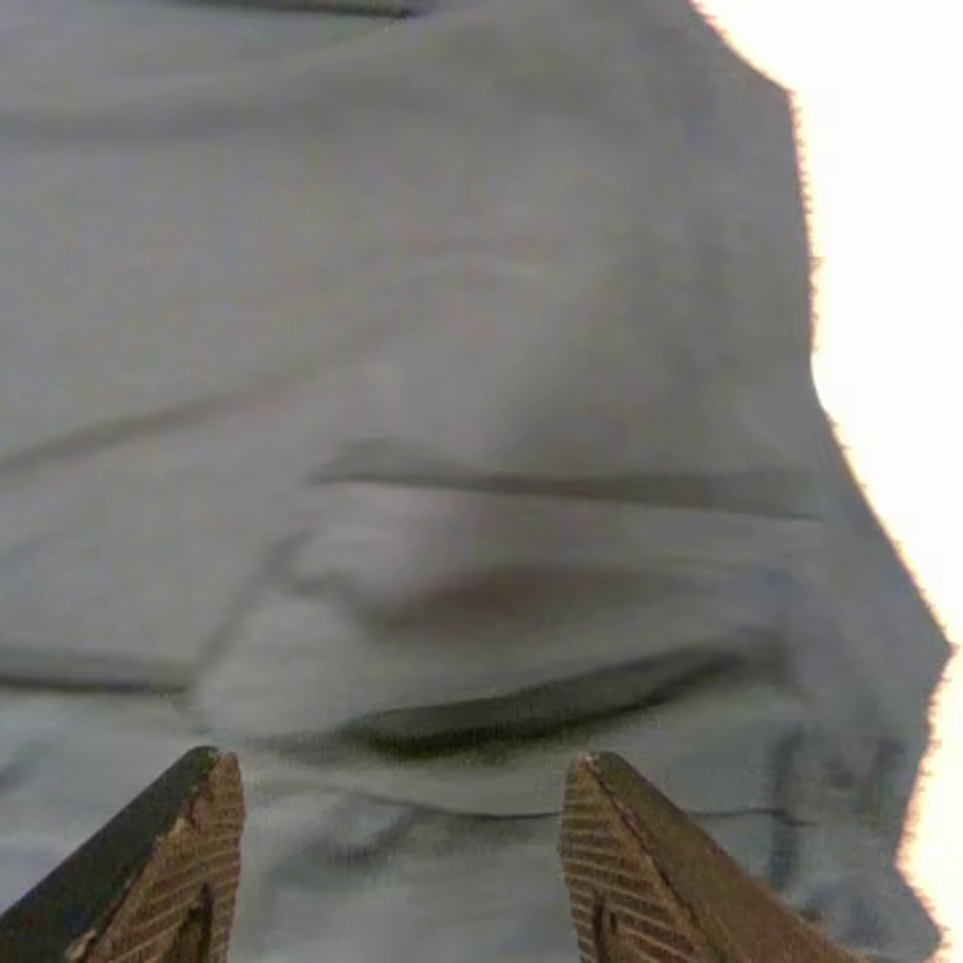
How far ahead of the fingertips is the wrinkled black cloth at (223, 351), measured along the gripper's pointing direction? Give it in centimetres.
about 19.8 centimetres
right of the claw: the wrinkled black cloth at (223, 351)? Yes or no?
no
